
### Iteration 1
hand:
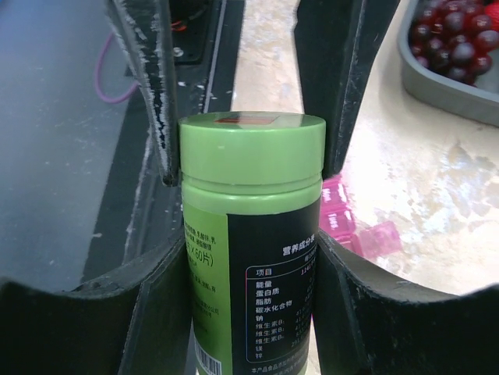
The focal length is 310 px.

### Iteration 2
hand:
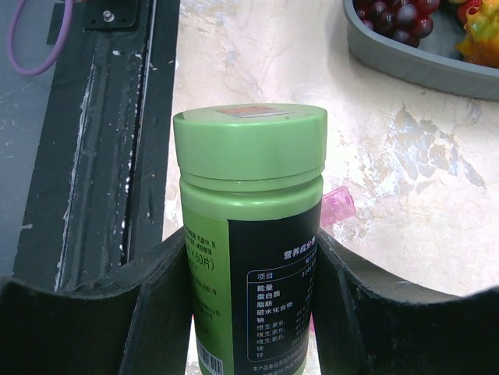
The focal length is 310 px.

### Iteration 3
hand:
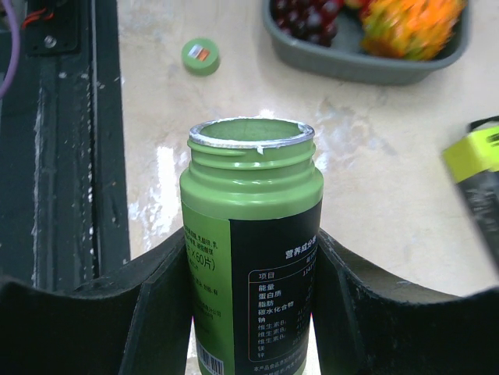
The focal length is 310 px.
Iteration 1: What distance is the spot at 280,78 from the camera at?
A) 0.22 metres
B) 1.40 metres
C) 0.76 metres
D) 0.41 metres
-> D
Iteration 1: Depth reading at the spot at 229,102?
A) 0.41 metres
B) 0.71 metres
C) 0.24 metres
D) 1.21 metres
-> A
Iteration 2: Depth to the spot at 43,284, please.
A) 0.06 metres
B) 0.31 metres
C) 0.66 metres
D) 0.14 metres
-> B
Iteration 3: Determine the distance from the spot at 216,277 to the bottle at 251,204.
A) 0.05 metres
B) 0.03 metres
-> B
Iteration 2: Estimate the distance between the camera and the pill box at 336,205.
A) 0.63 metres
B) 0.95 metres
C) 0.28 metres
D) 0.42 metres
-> C
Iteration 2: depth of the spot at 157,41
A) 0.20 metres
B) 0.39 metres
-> B
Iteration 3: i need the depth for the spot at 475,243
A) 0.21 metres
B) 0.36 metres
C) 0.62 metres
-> B
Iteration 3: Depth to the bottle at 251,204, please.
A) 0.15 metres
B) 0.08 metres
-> B
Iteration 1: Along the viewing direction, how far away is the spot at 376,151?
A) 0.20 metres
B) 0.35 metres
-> B
